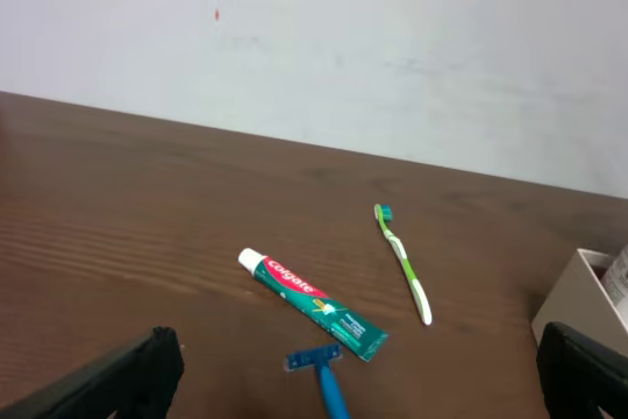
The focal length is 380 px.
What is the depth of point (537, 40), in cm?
51.4
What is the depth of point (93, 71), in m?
0.567
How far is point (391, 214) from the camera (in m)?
0.453
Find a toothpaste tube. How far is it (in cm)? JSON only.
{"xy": [362, 336], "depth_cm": 29.2}
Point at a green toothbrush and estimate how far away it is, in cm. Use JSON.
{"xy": [383, 213], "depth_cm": 44.9}
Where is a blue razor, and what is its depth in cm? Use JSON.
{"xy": [315, 356], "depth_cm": 28.0}
